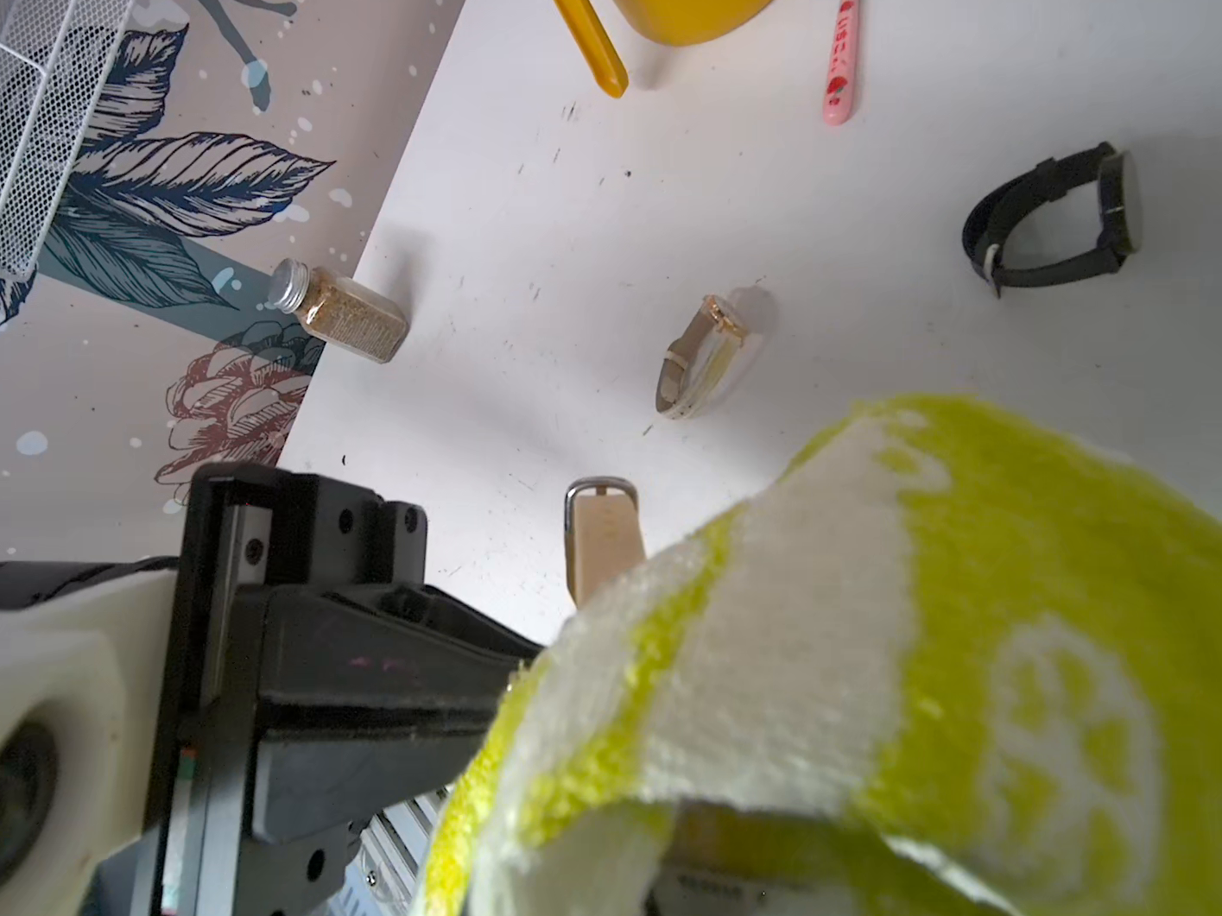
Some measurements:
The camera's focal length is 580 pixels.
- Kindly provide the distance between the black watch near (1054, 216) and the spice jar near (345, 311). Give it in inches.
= 19.5
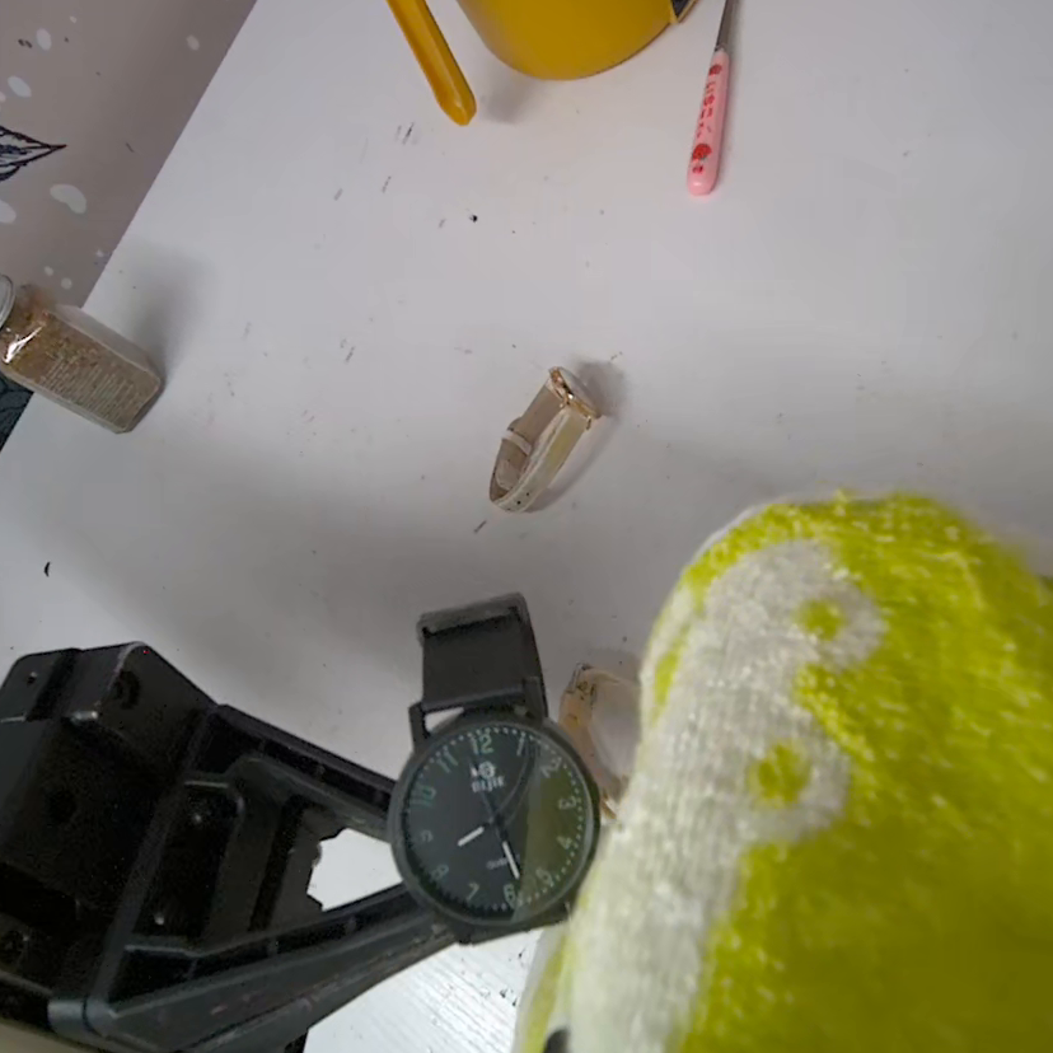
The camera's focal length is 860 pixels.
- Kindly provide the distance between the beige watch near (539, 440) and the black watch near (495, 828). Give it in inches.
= 12.3
